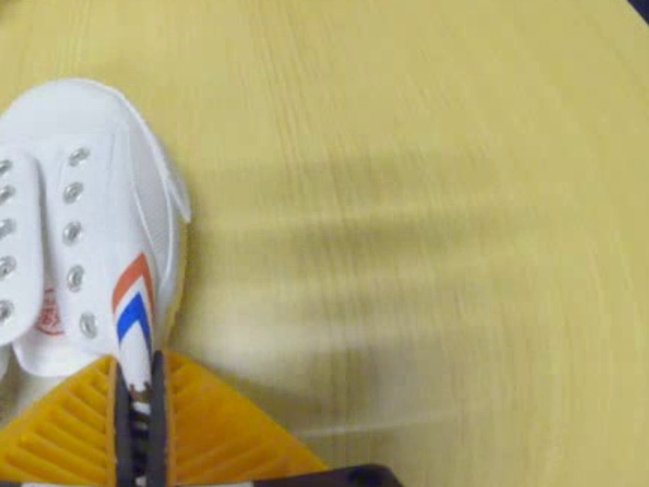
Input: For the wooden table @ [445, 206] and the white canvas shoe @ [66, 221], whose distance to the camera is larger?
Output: wooden table
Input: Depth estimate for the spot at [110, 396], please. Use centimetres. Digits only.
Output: 11.8
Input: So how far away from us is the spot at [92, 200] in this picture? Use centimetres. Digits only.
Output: 14.9
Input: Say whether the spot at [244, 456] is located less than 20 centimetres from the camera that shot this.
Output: Yep.
